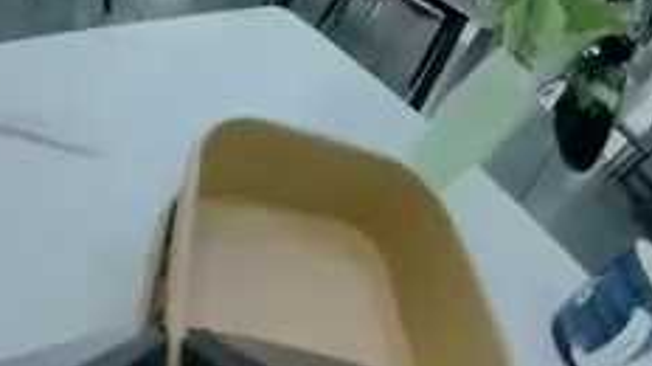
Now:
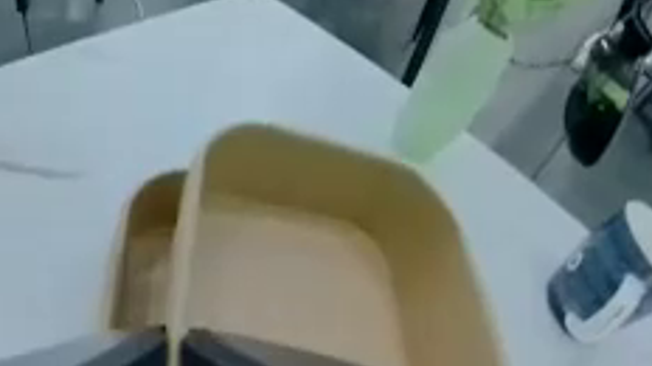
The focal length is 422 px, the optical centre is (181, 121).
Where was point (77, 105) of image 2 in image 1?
[103, 86]
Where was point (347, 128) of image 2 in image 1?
[366, 146]
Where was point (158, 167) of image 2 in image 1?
[183, 158]
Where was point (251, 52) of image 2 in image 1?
[275, 62]
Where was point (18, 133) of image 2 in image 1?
[40, 105]
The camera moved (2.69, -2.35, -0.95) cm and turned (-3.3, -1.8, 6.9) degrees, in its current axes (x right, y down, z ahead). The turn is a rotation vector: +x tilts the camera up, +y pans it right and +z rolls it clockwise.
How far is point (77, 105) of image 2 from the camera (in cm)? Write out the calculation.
In image 1: (103, 86)
Lens distortion: small
With the camera's turn undone = (103, 86) rotated by (3.3, 1.8, -6.9) degrees = (111, 71)
Disparity in x = 111 − 77 = 34 px
Pixels from centre = 111 − 181 = -70 px
Depth = (focal length × move right − pixels from centre × move ahead) ÷ disparity = (422 × 2.69 − (-70) × (-0.95)) ÷ 34 = (1135.18 − 66.5) ÷ 34 = 1068.68 ÷ 34 = 31.4 cm
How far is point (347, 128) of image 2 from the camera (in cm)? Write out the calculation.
In image 1: (366, 146)
Lens distortion: too large to triangulate
Depth by eye ≈ 35.1 cm
